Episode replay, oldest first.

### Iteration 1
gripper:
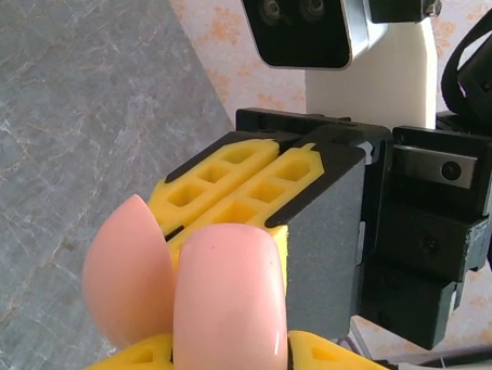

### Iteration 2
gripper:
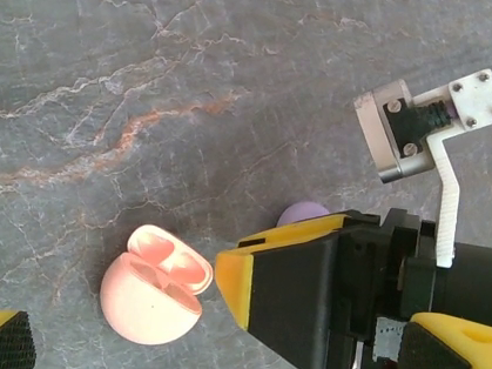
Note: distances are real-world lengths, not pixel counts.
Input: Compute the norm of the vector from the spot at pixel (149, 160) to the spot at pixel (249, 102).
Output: ~0.085 meters
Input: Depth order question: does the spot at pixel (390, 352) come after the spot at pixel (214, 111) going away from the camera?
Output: no
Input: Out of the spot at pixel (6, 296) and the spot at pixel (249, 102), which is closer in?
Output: the spot at pixel (6, 296)
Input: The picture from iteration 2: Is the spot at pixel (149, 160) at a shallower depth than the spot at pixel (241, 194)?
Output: yes
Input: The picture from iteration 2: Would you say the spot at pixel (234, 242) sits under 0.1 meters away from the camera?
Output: no
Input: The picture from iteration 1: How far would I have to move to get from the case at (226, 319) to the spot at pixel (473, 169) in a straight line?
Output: ~0.097 meters
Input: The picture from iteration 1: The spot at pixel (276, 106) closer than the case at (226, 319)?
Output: no
